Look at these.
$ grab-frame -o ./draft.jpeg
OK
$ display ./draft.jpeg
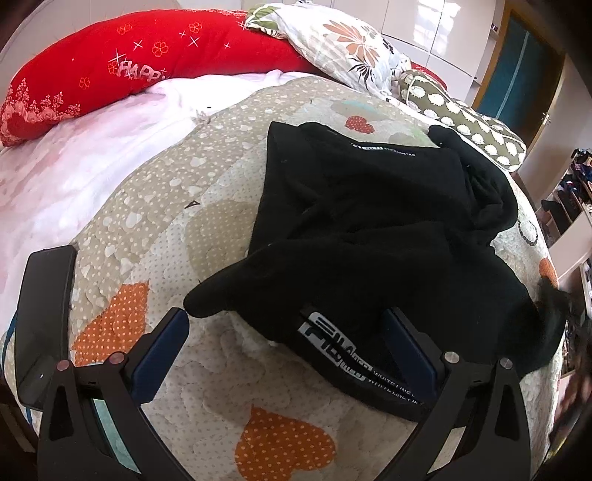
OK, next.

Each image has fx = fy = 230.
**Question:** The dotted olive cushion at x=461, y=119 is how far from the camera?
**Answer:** 37.4cm

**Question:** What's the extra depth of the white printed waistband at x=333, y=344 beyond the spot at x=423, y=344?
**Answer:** 3.7cm

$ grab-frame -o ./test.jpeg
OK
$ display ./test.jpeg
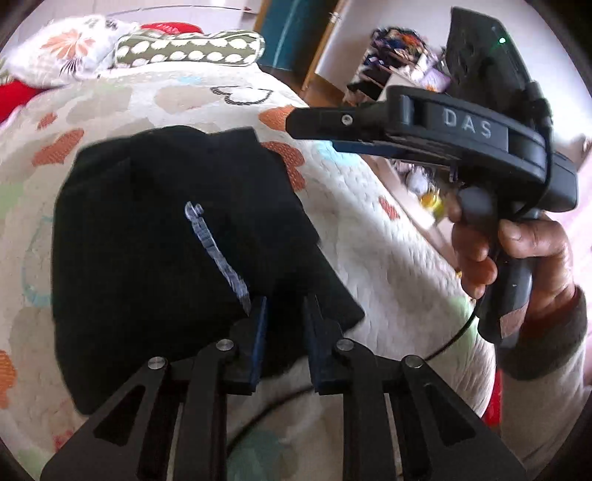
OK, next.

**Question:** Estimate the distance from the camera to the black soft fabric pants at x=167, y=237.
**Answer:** 11.6cm

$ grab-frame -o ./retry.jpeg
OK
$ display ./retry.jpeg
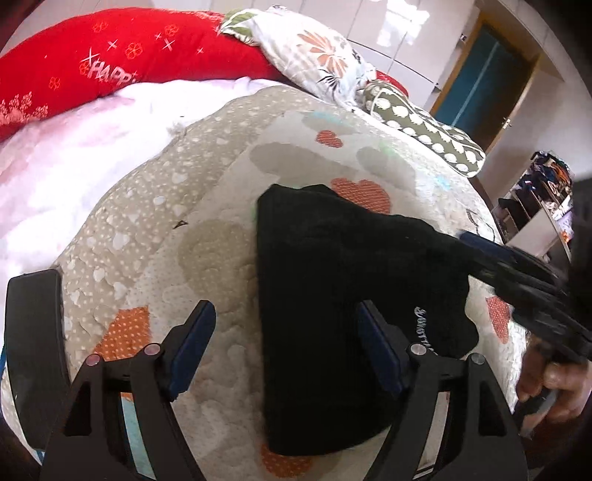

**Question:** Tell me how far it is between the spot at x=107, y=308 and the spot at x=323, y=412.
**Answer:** 16.4cm

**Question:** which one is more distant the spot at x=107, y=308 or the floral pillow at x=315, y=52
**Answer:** the floral pillow at x=315, y=52

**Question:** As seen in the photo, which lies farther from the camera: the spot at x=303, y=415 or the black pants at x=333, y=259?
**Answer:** the black pants at x=333, y=259

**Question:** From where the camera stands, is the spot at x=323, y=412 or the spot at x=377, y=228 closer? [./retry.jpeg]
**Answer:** the spot at x=323, y=412

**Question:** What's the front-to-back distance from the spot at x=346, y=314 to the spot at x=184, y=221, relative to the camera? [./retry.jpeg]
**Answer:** 6.5cm

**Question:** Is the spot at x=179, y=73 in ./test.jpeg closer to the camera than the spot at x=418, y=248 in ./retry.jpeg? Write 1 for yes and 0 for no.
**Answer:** 0

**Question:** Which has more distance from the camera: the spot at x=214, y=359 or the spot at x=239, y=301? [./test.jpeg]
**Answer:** the spot at x=239, y=301

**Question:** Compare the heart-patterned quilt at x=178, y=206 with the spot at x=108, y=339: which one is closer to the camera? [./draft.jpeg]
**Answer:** the spot at x=108, y=339

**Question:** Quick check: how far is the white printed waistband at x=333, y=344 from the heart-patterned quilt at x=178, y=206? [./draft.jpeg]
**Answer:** 16.7cm

